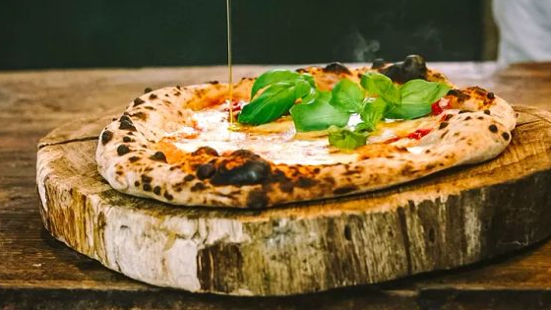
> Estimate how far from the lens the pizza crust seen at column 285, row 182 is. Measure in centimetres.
76.3 centimetres.
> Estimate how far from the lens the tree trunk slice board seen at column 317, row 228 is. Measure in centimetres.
74.7 centimetres.
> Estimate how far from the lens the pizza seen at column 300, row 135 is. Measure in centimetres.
90.3 centimetres.
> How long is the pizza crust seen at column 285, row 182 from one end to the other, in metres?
0.289 metres.
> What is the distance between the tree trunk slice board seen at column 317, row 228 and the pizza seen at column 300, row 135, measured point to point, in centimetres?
16.6 centimetres.
